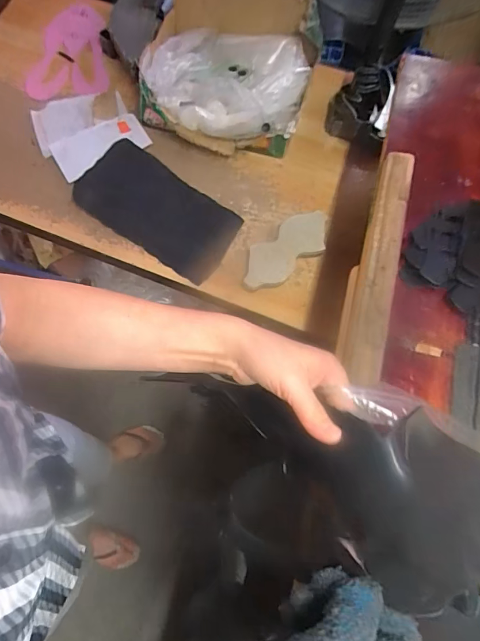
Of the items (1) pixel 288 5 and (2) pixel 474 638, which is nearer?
(2) pixel 474 638

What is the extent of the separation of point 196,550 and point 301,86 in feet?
3.80

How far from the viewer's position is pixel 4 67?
2.826 feet

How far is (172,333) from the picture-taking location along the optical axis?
0.34m

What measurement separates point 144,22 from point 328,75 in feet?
1.30

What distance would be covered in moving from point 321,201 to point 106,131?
1.442ft

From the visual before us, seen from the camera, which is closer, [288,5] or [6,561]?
[6,561]

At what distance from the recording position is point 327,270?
28.53 inches

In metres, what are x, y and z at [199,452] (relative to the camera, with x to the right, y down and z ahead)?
(-0.145, 0.424, 1.226)

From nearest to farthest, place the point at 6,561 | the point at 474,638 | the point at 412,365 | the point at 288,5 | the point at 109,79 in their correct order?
the point at 6,561, the point at 474,638, the point at 412,365, the point at 288,5, the point at 109,79

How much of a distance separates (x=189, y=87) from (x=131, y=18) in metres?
0.20

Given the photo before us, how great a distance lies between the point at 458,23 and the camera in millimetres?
1331

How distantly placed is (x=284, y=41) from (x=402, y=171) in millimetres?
417

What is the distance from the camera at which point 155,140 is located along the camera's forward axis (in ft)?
2.69

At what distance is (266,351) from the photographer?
1.075ft

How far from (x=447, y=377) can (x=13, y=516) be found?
1.544ft

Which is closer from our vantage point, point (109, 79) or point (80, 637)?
point (109, 79)

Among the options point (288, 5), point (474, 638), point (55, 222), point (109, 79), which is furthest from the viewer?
point (109, 79)

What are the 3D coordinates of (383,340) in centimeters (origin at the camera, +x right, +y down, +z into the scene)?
(15.3, 2.8, 49.1)

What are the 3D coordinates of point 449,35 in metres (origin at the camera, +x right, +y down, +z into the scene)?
(0.576, -0.811, 1.351)

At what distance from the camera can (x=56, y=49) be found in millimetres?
905

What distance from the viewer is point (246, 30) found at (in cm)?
87.2

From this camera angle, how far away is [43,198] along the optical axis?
28.33 inches
